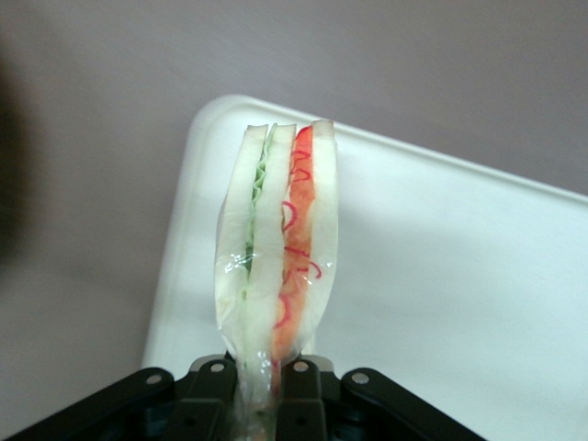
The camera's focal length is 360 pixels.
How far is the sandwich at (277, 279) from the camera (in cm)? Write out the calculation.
Physical size ≈ 4.6 cm
Edge pixels: (214, 278), (333, 281)
Apparent size = sqrt((333 - 214)^2 + (281 - 278)^2) = 119 px
Distance = focal length * physical size / apparent size = 360 * 4.6 / 119 = 13.9 cm
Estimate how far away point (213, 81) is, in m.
0.250
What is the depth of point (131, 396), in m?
0.101
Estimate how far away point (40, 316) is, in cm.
28.8
